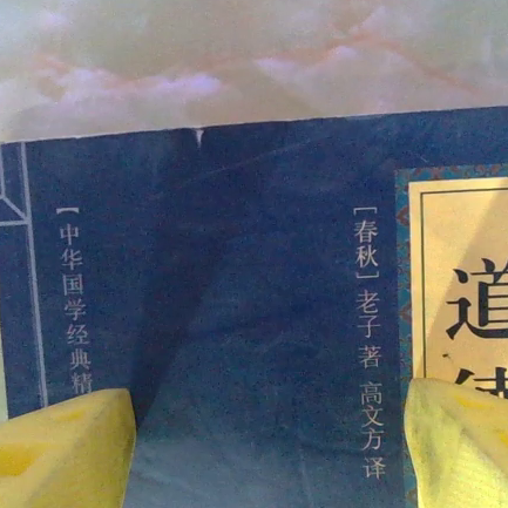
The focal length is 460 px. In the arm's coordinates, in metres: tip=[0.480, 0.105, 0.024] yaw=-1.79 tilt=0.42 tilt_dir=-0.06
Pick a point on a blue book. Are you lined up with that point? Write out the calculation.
Blue book: pixel (261, 276)
Where the gripper would land: (269, 399)
Offset right in the image ~ -0.002 m
Offset up in the image ~ 0.026 m
Image right, in the arm's axes = (cos(yaw), sin(yaw)) = (cos(-1.79), sin(-1.79)) = (-0.217, -0.976)
Image up, in the arm's axes = (-sin(yaw), cos(yaw)) = (0.976, -0.217)
Move = offset right * image right + offset up * image up = -0.002 * (-0.217, -0.976) + 0.026 * (0.976, -0.217) = (0.026, -0.004) m
New position = tip + move = (0.480, 0.105) + (0.026, -0.004) = (0.506, 0.101) m
Length of the move = sqrt(0.026**2 + (-0.004)**2) = 0.026 m
Lined up (within 0.02 m)? 0.026 >= 0.02, so no
